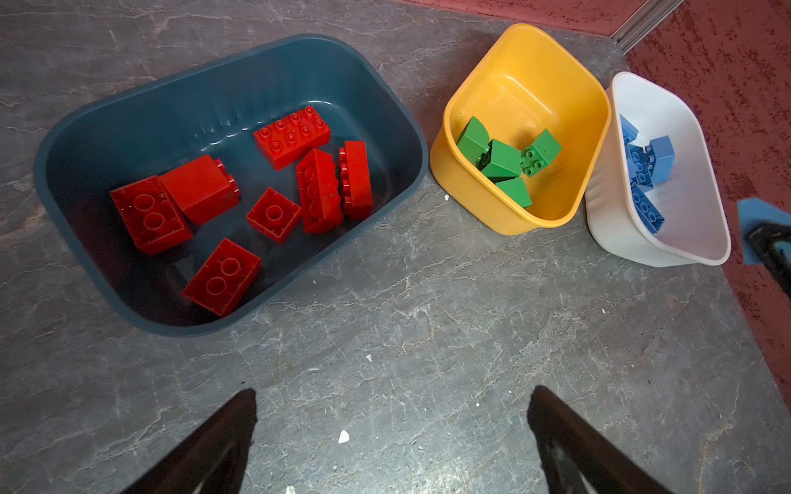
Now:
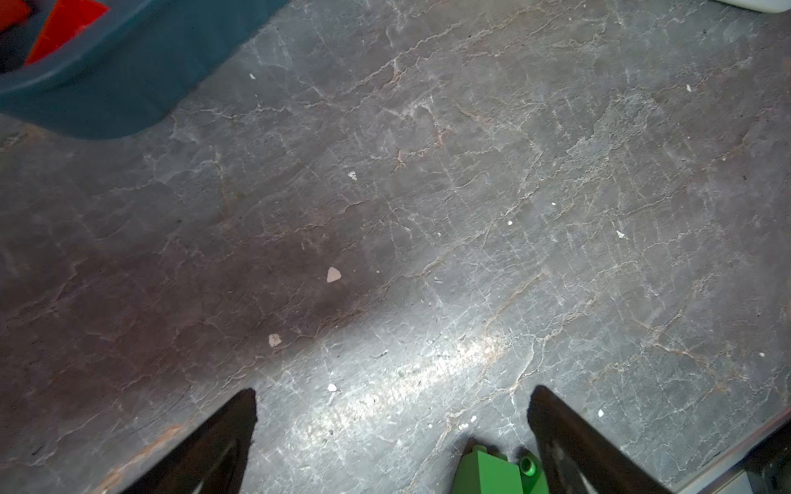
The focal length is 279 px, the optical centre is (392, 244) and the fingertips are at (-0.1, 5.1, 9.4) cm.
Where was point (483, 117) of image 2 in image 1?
[462, 321]
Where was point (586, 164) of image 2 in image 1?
[533, 361]
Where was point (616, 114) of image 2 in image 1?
[554, 326]
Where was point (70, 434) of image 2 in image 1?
out of view
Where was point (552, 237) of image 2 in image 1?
[508, 419]
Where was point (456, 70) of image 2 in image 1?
[446, 287]
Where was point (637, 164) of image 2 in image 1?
[570, 365]
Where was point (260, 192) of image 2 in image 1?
[304, 365]
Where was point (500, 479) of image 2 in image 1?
out of view
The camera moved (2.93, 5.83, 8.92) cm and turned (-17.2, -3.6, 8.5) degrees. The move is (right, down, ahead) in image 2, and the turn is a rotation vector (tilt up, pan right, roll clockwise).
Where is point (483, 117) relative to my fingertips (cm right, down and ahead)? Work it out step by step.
Same point in image 1: (462, 321)
Lens distortion: small, but non-square pixels can throw off triangulation
Depth by eye ≈ 19.6 cm
Right of the camera ≈ 6.4 cm
Down from the camera ≈ -8.4 cm
From the fingertips = (right, down, depth) − fingertips = (6.4, -8.4, 19.6) − (-0.1, 5.1, 9.4) = (6.5, -13.5, 10.2) cm
If I closed now, would that point be between the fingertips? no
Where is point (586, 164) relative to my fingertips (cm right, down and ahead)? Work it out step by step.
Same point in image 1: (533, 361)
Lens distortion: small, but non-square pixels can throw off triangulation
Depth by eye ≈ 21.1 cm
Right of the camera ≈ 14.7 cm
Down from the camera ≈ -5.7 cm
From the fingertips = (right, down, depth) − fingertips = (14.7, -5.7, 21.1) − (-0.1, 5.1, 9.4) = (14.8, -10.8, 11.7) cm
If I closed now, would that point be between the fingertips? no
